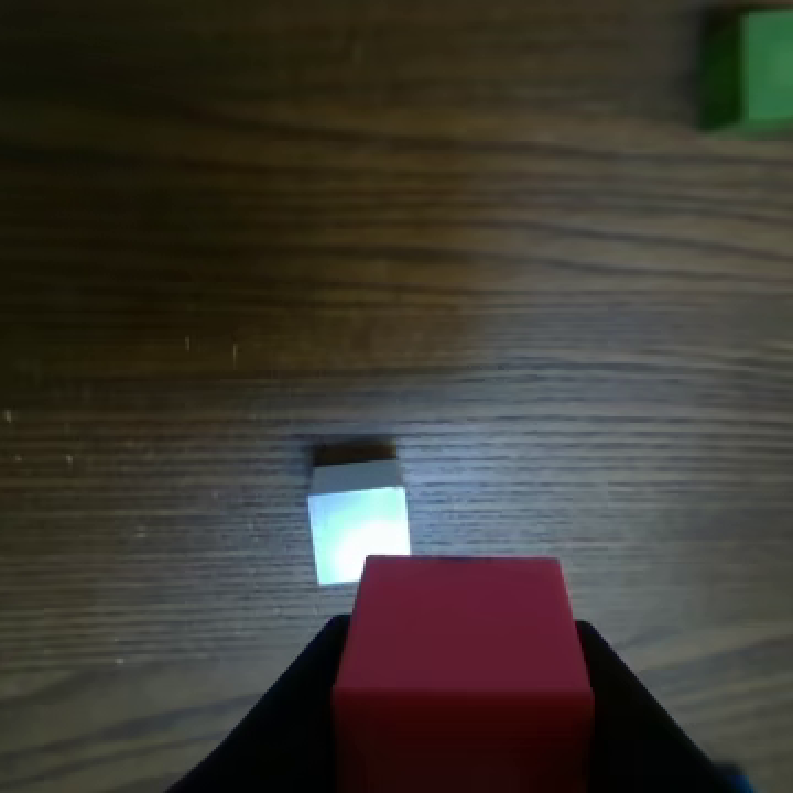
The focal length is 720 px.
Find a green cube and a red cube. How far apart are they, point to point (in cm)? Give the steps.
Green cube: pixel (772, 58), depth ≈ 18.4 cm
Red cube: pixel (463, 697), depth ≈ 7.4 cm
Offset in the image plane ≈ 14.5 cm
Depth offset = 18.4 - 7.4 = 11.0 cm
Total distance = √(offset in the image plane² + depth offset²) = √(14.5² + 11.0²) = 18.2 cm
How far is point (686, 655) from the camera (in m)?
0.242
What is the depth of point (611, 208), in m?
0.212
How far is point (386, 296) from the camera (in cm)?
20.8
